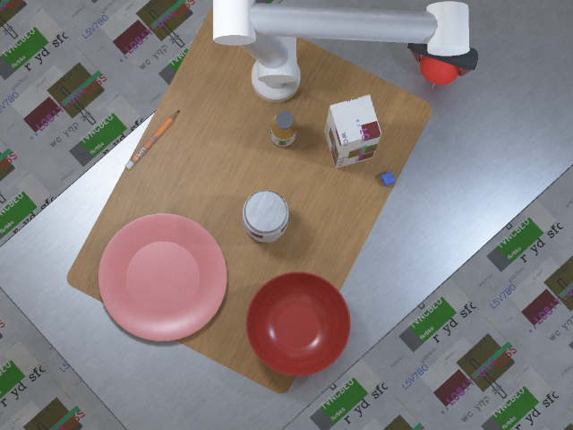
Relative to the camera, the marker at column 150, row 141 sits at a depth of 3.5 m.
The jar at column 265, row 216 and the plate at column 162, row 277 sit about 0.2 m from each other.
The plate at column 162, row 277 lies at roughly 3.4 m from the camera.
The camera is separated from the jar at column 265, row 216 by 3.3 m.
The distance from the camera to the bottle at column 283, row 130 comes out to 3.4 m.
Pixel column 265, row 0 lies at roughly 4.2 m from the camera.
